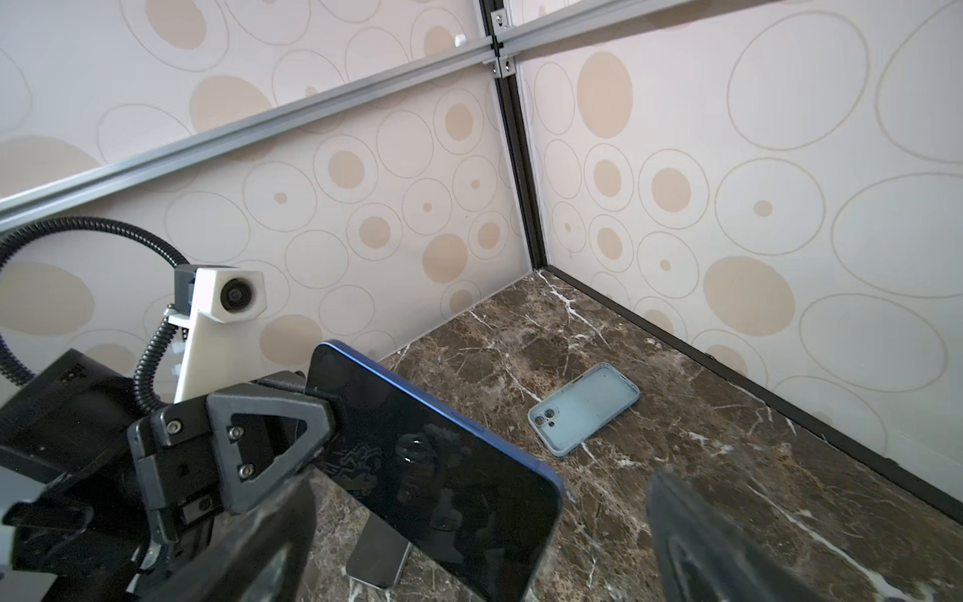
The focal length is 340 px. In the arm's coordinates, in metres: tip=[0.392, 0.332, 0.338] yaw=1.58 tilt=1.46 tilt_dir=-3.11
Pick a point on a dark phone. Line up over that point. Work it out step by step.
Dark phone: pixel (379, 555)
Where the gripper would land: below the picture
Offset right in the picture ≈ -0.203 m
Offset up in the picture ≈ 0.127 m
Picture right, in the arm's axes = (cos(yaw), sin(yaw)) = (cos(1.58), sin(1.58)) = (-0.009, 1.000)
Picture up, in the arm's axes = (-sin(yaw), cos(yaw)) = (-1.000, -0.009)
Move = offset right × picture right + offset up × picture up = -0.203 × (-0.009, 1.000) + 0.127 × (-1.000, -0.009) = (-0.125, -0.204) m
New position = tip + move = (0.392, 0.332) + (-0.125, -0.204) = (0.267, 0.128) m
Distance to move = √((-0.125)² + (-0.204)²) = 0.239 m
Already lined up (within 0.02 m)? 0.239 ≥ 0.02, so no
